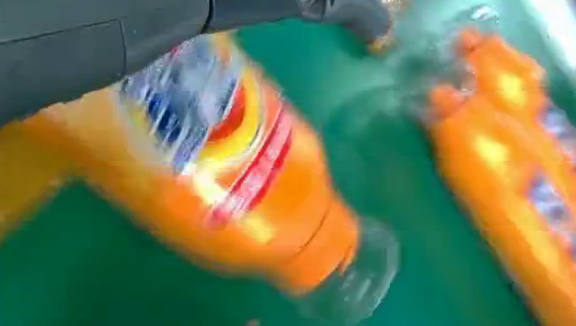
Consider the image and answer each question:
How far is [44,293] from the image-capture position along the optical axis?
201mm

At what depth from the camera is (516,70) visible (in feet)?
1.379

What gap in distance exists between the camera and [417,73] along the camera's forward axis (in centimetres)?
44.1

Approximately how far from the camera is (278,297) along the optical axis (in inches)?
10.96

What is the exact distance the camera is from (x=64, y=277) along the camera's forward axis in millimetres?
208

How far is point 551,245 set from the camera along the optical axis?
389mm

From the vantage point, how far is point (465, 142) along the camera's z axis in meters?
0.380

